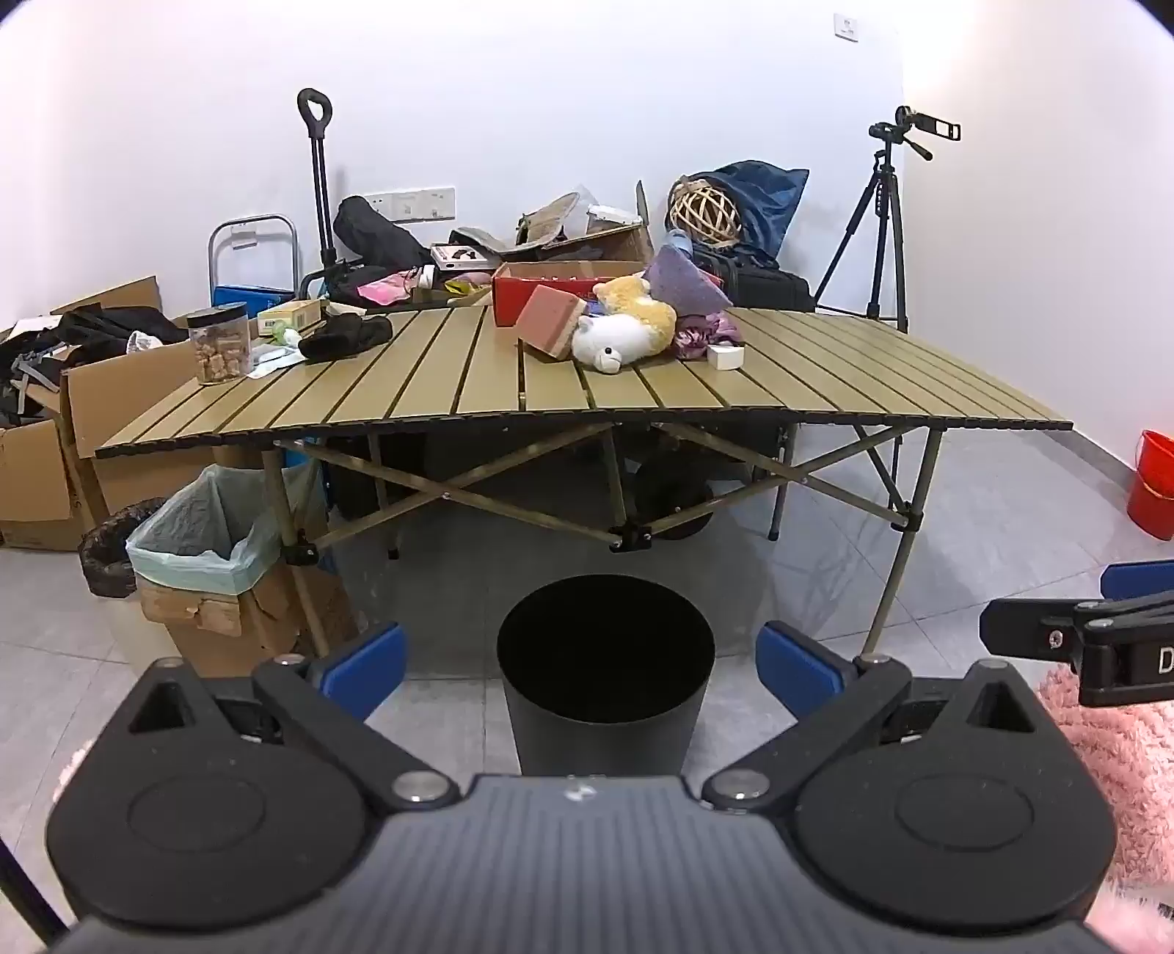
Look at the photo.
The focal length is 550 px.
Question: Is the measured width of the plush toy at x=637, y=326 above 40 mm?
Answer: Yes.

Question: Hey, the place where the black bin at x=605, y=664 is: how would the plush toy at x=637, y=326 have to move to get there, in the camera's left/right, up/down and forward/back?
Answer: 29 mm left, 391 mm down, 116 mm forward.

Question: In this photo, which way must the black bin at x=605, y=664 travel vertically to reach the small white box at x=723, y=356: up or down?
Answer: Up.

